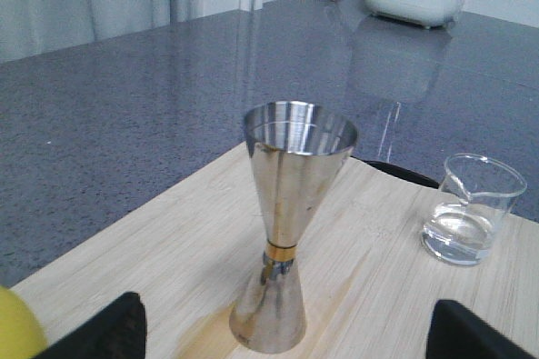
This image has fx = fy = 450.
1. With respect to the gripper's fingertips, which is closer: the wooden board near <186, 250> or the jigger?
The jigger
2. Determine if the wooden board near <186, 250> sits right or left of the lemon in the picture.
Right
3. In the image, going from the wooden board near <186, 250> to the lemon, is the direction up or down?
Down
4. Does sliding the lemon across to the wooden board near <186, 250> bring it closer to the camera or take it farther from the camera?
Farther
